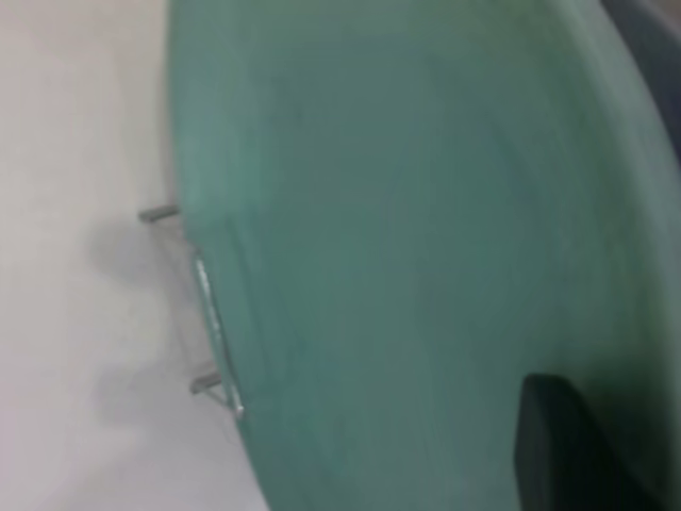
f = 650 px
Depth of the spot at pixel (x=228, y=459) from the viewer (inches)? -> about 13.0 inches
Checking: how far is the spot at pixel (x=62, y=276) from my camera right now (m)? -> about 0.299 meters
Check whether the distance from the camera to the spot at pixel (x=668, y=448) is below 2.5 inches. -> no
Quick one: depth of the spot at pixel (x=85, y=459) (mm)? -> about 306 millimeters
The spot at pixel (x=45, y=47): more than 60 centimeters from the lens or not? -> no
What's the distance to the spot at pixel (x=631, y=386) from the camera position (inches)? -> about 4.3 inches
